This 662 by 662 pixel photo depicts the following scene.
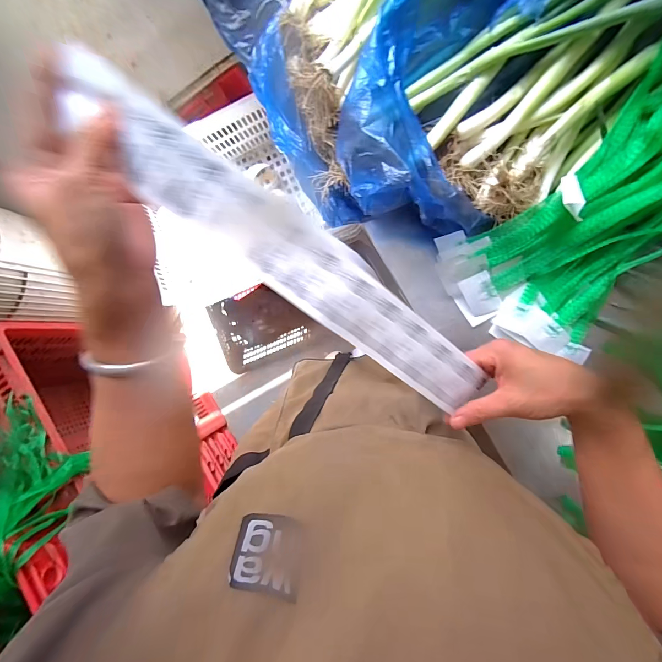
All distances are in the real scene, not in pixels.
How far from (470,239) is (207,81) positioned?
109.1cm

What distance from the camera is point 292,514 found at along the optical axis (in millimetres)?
205

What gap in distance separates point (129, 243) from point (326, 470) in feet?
0.671

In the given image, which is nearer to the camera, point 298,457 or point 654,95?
point 298,457

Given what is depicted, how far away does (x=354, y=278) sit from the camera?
0.845ft

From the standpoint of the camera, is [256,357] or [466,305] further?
[256,357]

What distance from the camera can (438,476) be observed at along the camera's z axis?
0.253m

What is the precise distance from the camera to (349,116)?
15.11 inches

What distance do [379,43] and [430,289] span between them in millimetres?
296

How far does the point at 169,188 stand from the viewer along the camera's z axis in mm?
218

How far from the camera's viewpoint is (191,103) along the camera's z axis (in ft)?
3.551

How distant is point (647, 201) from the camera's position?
0.389 m

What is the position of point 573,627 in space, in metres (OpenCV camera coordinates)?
(0.121, 0.148, 0.168)

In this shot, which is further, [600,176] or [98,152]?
[600,176]

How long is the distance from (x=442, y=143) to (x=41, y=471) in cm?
98.3

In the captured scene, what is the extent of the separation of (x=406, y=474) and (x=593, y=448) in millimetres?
165

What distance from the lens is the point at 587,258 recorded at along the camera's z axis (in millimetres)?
443

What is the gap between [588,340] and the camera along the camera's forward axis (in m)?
0.467

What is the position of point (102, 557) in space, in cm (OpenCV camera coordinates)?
(-13.1, 13.0, 19.3)

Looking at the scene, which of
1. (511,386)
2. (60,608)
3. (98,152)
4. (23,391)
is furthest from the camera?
(23,391)

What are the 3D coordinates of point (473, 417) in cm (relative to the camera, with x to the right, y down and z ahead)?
(12.7, 7.6, 29.9)

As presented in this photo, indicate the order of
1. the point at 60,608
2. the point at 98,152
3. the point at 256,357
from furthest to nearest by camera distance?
the point at 256,357 > the point at 98,152 > the point at 60,608

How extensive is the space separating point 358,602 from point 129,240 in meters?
0.245
